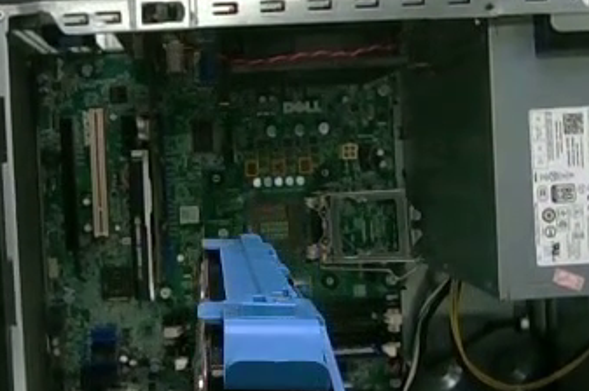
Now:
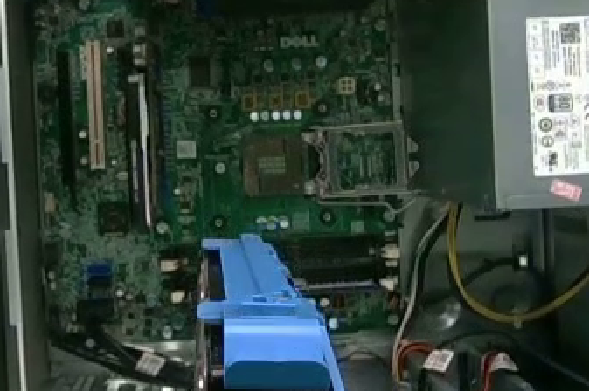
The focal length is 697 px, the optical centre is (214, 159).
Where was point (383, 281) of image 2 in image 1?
[385, 348]
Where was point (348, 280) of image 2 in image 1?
[350, 345]
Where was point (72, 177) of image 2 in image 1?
[76, 242]
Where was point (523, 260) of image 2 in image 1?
[525, 323]
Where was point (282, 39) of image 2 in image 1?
[285, 104]
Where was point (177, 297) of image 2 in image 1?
[180, 364]
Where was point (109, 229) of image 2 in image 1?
[112, 294]
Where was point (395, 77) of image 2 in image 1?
[398, 141]
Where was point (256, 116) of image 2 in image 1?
[258, 181]
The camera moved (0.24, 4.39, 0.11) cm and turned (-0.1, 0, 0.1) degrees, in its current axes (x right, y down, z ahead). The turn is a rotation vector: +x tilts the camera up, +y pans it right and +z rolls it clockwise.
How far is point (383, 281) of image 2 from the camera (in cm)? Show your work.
Match in image 1: (385, 348)
Lens distortion: small
Without the rotation = (385, 348) rotated by (0.1, 0, -0.1) degrees = (385, 346)
Parallax in y = 346 − 281 = 65 px
Pixels from centre = 346 − 159 = 187 px
Depth = (focal length × move down − pixels from centre × move ahead) ÷ parallax = (697 × 4.39 − 187 × 0.11) ÷ 65 = (3059.83 − 20.57) ÷ 65 = 3039.26 ÷ 65 = 46.8 cm
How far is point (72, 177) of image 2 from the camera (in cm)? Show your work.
Match in image 1: (76, 242)
Lens distortion: small
Without the rotation = (76, 242) rotated by (0.1, 0, -0.1) degrees = (76, 241)
Parallax in y = 241 − 177 = 64 px
Pixels from centre = 241 − 159 = 82 px
Depth = (focal length × move down − pixels from centre × move ahead) ÷ parallax = (697 × 4.39 − 82 × 0.11) ÷ 64 = (3059.83 − 9.02) ÷ 64 = 3050.81 ÷ 64 = 47.7 cm
